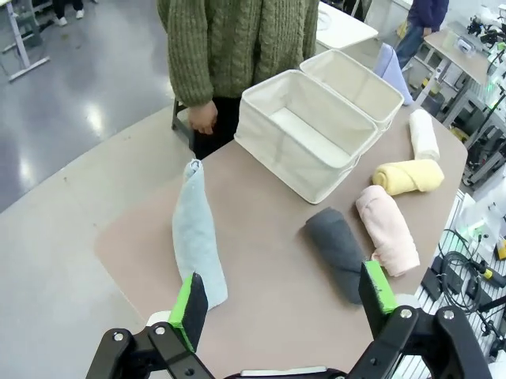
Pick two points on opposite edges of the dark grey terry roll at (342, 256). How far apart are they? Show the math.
Actual size ≈ 7.0 cm
Opposite edges: (328, 264), (359, 247)
Size in the image = √((359 - 328)² + (264 - 247)²) = 35 px
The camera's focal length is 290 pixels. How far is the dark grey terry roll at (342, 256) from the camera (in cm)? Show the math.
Distance from the camera = focal length · actual size / size in the image = 290 · 7.0 / 35 = 58.0 cm
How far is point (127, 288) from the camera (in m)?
0.492
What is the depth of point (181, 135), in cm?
183.3
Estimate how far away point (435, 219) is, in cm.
70.2
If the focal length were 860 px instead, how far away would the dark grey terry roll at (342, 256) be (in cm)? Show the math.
Distance from the camera = focal length · actual size / size in the image = 860 · 7.0 / 35 = 172.0 cm
